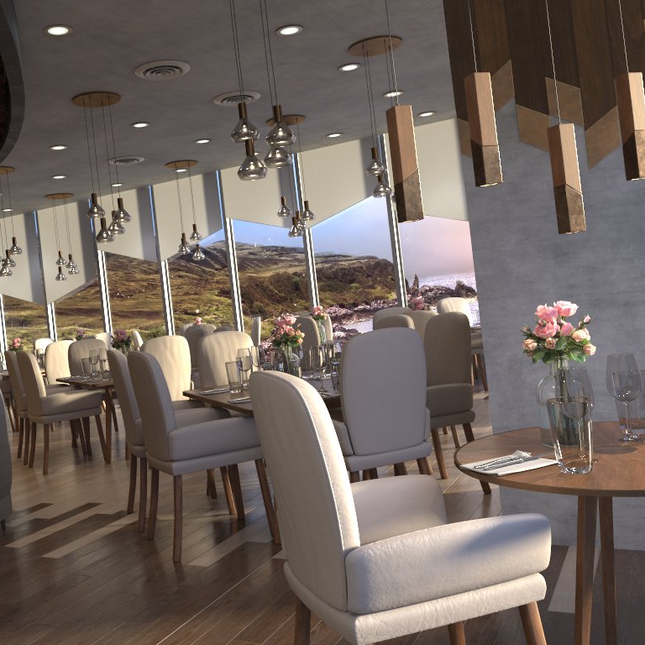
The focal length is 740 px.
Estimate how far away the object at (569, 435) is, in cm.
185.6
